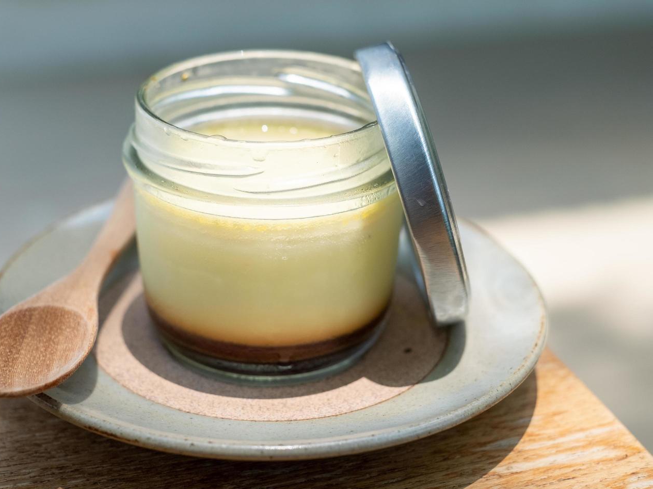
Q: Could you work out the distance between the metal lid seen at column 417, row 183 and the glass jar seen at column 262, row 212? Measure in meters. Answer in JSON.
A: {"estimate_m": 0.04}
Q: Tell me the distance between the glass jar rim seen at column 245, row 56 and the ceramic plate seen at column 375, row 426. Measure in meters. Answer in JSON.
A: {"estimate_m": 0.12}
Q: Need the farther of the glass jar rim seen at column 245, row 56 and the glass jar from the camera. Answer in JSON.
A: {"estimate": "glass jar rim"}
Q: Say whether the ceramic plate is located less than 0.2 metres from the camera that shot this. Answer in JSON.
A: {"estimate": false}
